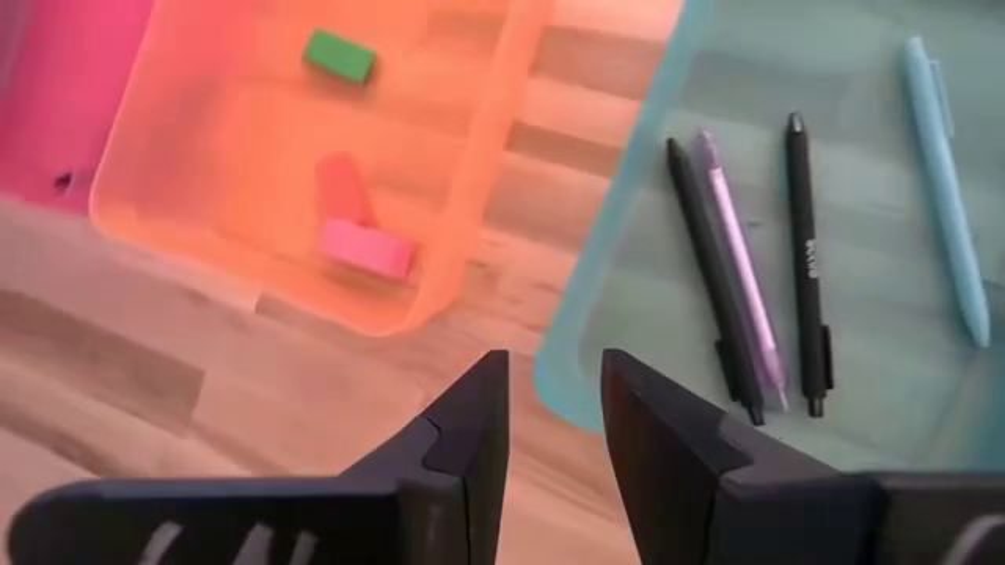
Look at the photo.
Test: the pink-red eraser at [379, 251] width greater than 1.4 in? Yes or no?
no
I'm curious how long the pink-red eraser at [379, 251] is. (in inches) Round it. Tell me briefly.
Tip to tip, the pink-red eraser at [379, 251] measures about 2 in.
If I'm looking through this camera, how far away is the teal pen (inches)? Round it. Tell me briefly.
From where the picture was taken, the teal pen is about 9 in away.
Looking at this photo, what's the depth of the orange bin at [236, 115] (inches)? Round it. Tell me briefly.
In camera coordinates, the orange bin at [236, 115] has a depth of 13 in.
